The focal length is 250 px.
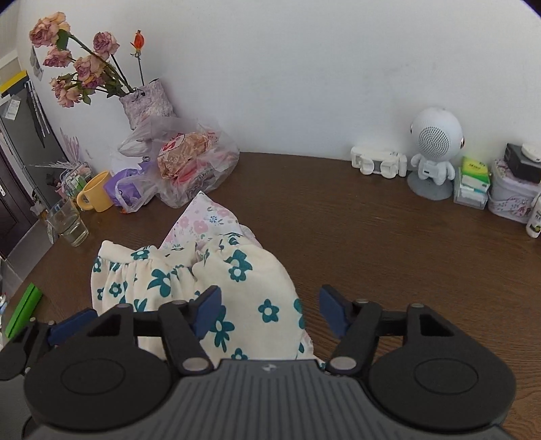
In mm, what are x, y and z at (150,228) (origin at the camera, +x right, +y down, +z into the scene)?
(-229, -3, 447)

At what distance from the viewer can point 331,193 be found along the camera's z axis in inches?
15.52

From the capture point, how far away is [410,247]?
283mm

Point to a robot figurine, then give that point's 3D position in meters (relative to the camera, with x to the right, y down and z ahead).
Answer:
(434, 152), at (0.229, -0.108, 0.288)

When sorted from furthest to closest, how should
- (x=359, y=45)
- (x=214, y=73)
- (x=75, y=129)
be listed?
(x=75, y=129) > (x=214, y=73) > (x=359, y=45)

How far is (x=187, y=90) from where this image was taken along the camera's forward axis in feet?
1.803

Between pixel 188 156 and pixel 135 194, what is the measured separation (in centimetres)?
13.3

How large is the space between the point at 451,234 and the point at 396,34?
297 millimetres

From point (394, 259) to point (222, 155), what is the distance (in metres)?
0.375

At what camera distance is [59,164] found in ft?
5.425

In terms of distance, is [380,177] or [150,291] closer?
[150,291]

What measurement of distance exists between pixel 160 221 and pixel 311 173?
0.979 ft

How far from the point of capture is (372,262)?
283mm

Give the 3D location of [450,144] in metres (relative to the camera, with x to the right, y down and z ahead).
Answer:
(0.243, -0.116, 0.264)

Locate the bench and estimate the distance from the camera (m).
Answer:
[389, 243], 0.296 m

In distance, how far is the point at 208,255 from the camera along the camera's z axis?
184mm

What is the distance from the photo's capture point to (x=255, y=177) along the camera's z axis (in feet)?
1.581

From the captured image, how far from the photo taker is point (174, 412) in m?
0.038

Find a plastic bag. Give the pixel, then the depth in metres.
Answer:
[189, 166], 0.474 metres

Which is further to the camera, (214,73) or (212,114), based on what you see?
(212,114)
